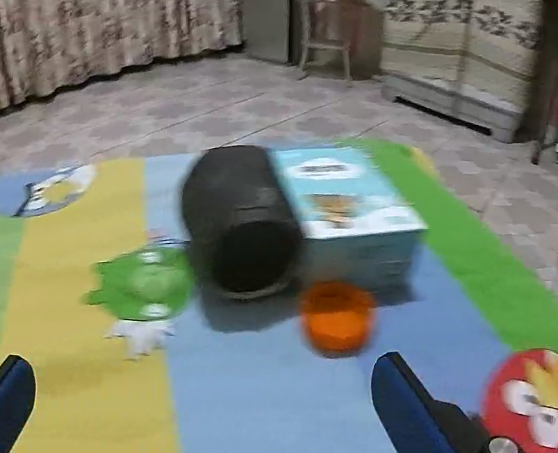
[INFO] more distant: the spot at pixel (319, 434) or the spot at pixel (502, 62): the spot at pixel (502, 62)
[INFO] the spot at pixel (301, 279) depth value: 24.1cm
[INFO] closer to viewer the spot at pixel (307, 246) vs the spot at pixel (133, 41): the spot at pixel (307, 246)
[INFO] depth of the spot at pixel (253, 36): 267.5cm
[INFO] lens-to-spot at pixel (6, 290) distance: 23.0cm
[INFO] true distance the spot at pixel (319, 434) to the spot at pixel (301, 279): 9.0cm
